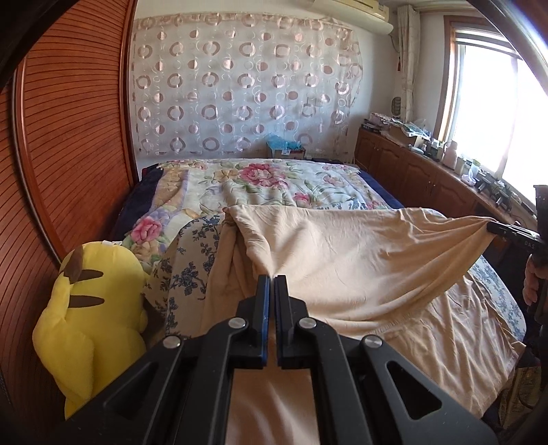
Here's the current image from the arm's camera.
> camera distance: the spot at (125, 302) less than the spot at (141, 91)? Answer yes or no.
yes
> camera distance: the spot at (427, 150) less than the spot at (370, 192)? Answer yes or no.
no
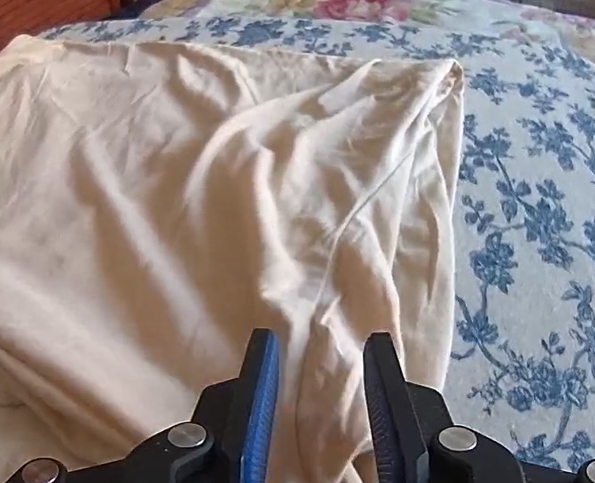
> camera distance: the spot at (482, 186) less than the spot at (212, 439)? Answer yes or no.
no
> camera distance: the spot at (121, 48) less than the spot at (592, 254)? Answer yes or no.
no
